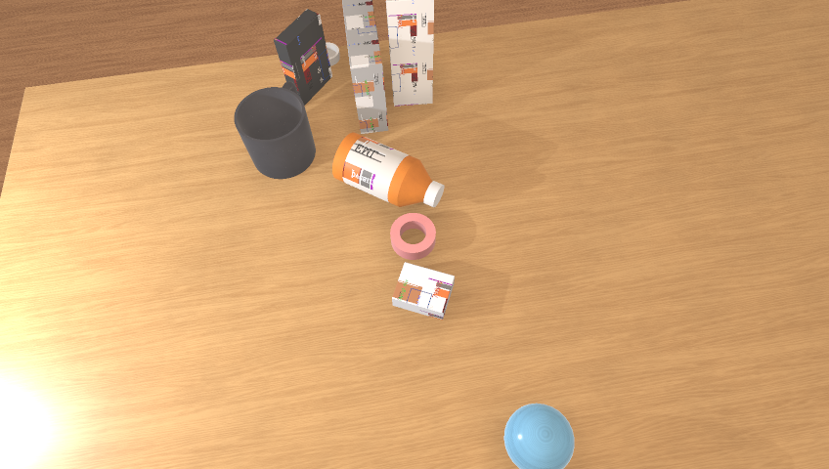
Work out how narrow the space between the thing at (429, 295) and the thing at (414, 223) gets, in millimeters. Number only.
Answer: 15
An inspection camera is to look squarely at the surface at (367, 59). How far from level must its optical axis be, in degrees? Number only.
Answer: 89
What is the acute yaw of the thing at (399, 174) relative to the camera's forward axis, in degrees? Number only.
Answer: 60
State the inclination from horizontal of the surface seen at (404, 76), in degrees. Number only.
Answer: 90
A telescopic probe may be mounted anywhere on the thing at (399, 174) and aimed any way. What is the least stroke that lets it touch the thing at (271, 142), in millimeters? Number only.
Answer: 49
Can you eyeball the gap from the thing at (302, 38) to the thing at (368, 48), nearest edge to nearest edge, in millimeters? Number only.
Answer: 31
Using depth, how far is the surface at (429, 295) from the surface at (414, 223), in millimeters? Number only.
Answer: 102
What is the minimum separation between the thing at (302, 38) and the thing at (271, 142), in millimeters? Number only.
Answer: 6
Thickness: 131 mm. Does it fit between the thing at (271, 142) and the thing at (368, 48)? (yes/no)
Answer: no
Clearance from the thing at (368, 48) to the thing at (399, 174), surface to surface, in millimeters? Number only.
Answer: 32
